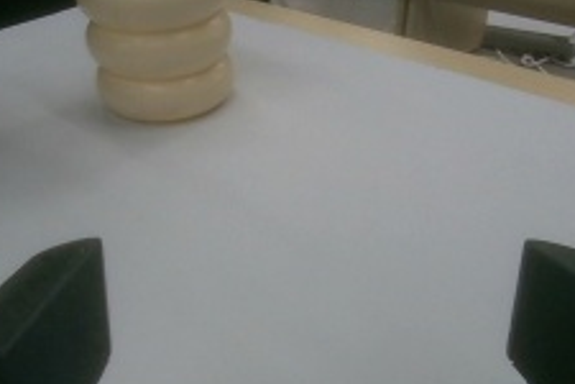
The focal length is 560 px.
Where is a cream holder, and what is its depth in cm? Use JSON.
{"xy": [157, 32], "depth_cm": 35.1}
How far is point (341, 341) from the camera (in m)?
0.237
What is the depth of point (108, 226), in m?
0.303
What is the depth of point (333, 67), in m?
0.461
